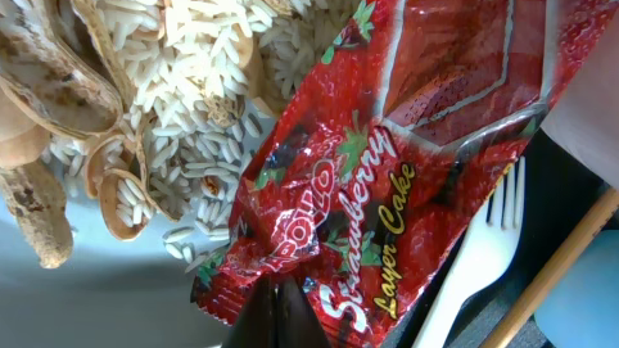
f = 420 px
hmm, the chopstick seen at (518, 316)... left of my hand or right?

right

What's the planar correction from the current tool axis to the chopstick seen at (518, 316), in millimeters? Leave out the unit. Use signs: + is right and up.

(97, -62)

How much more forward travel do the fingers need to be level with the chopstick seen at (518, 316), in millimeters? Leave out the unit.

51

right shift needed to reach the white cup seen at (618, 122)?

Yes

